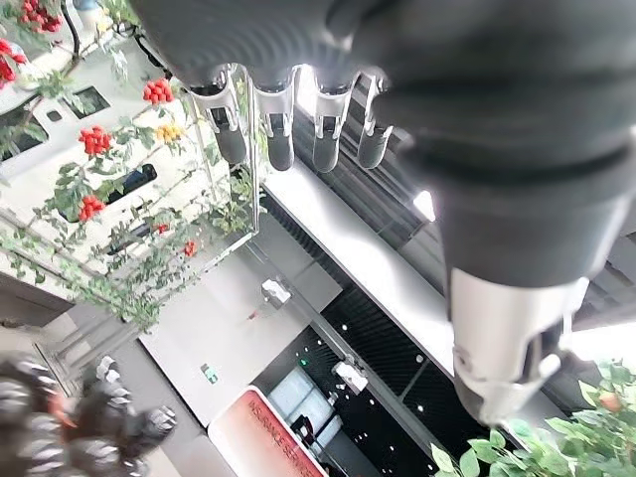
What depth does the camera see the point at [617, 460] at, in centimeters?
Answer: 50.5
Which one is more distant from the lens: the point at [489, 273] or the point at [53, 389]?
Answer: point at [53, 389]
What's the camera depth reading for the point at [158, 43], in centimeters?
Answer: 7.2
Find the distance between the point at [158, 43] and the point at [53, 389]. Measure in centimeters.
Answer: 17.1
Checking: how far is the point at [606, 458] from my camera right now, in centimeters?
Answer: 52.9
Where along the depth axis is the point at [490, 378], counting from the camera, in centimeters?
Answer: 10.3
